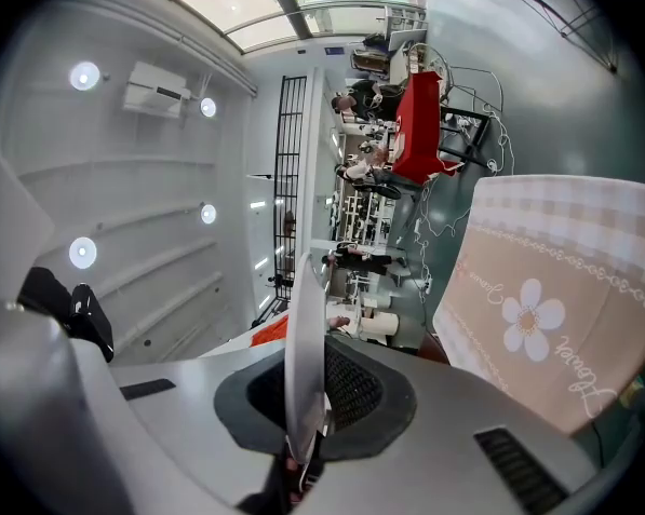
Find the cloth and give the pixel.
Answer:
(546, 308)

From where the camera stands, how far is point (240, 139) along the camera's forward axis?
4200 millimetres

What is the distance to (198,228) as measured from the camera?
15.165 ft

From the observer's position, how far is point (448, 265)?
147.4 cm

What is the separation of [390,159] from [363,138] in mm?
5576

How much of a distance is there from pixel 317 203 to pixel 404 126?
391.8 centimetres

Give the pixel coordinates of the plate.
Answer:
(304, 275)

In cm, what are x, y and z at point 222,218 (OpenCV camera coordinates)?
(-357.1, -139.0, 523.1)

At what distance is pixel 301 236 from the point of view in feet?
16.158

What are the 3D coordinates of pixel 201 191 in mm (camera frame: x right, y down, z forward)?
(-3846, -2107, 4325)

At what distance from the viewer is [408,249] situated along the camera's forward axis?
280.4 cm

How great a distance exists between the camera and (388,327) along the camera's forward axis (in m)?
2.616

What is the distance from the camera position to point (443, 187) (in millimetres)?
1694

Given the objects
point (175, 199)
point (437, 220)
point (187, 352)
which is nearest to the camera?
point (437, 220)

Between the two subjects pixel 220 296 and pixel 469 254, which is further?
pixel 220 296

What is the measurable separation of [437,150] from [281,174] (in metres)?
4.603

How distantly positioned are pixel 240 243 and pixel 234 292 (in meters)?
2.098

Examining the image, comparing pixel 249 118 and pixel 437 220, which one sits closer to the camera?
pixel 437 220

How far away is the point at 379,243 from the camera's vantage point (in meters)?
4.907
